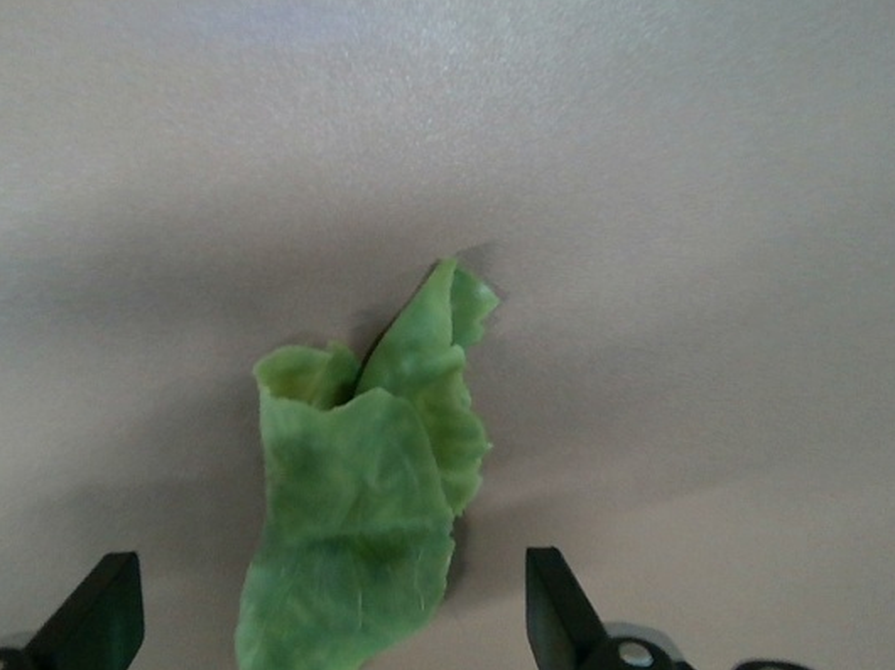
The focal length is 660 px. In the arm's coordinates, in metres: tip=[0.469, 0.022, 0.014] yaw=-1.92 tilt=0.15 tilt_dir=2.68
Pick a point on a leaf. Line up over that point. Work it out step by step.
Leaf: pixel (360, 524)
Going straight down, the gripper lands at: (336, 549)
Error right in the image ≈ 0.007 m
Error up in the image ≈ 0.008 m
Image right, in the arm's axes = (cos(yaw), sin(yaw)) = (cos(-1.92), sin(-1.92)) = (-0.342, -0.940)
Image up, in the arm's axes = (-sin(yaw), cos(yaw)) = (0.940, -0.342)
Move = error right × image right + error up × image up = 0.007 × (-0.342, -0.940) + 0.008 × (0.940, -0.342) = (0.005, -0.009) m
Goal = tip + move = (0.469, 0.022) + (0.005, -0.009) = (0.474, 0.013) m
Distance to move = √(0.005² + (-0.009)²) = 0.010 m
Already lined up (within 0.02 m)? 0.010 < 0.02, so yes
